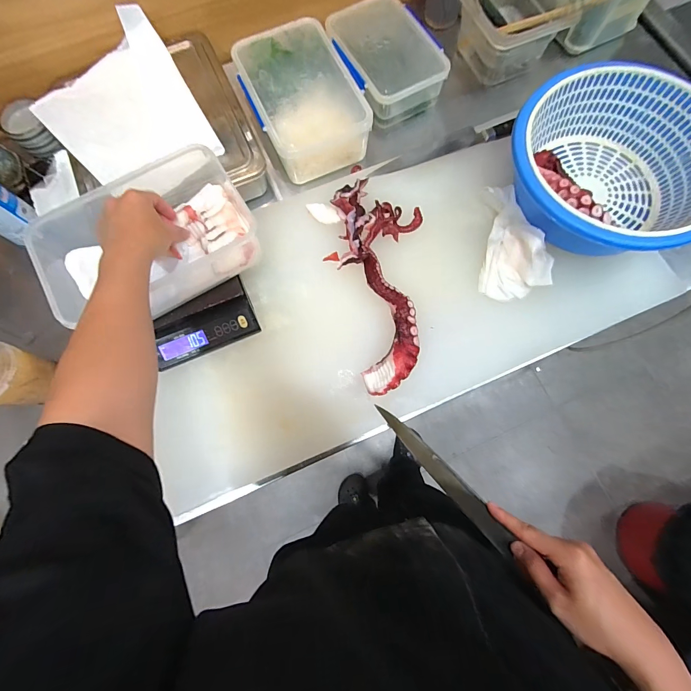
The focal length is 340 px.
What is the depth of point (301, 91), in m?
0.54
